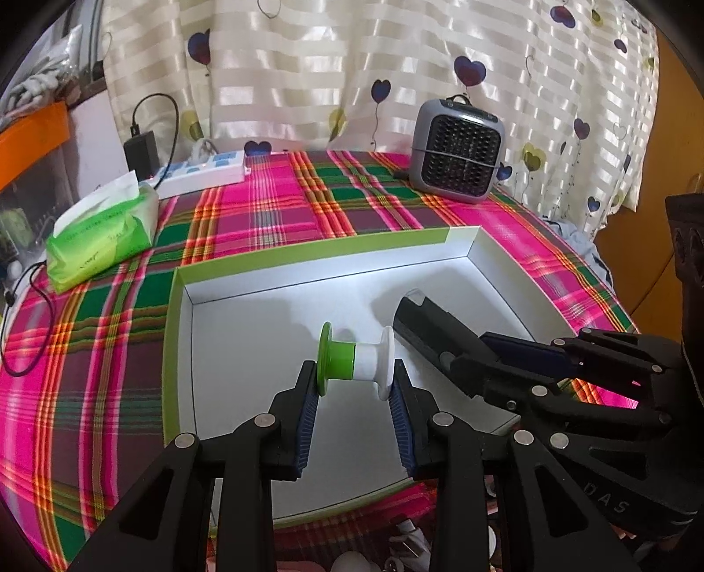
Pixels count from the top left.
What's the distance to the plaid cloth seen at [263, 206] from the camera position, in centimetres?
Approximately 27.5 cm.
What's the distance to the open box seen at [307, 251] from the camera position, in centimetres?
Approximately 17.6 cm.
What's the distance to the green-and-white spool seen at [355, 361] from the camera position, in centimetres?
Approximately 10.9 cm.
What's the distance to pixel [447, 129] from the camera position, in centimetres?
Approximately 26.8 cm.
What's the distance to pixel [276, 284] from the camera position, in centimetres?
Approximately 18.5 cm.
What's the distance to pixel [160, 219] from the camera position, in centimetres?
Approximately 24.6 cm.
